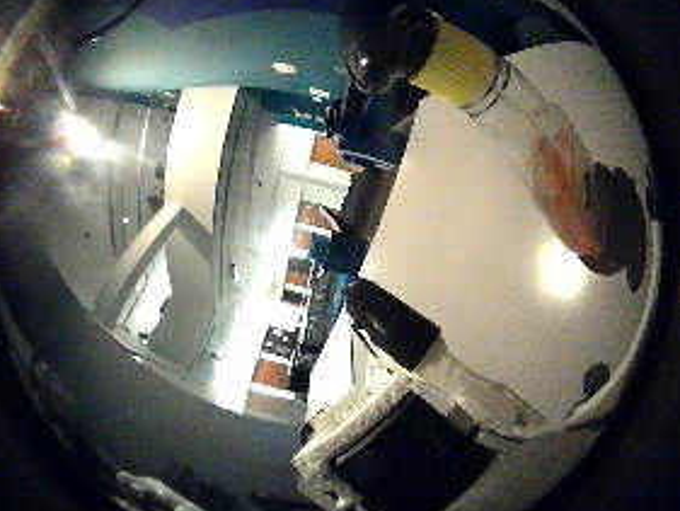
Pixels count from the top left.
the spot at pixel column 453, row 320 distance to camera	23 centimetres
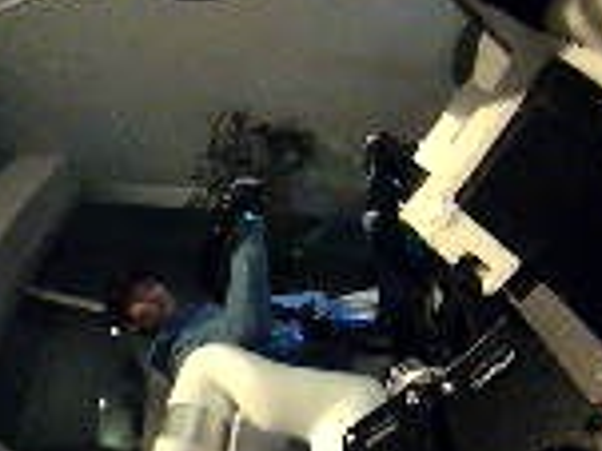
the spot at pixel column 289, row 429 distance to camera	30 centimetres
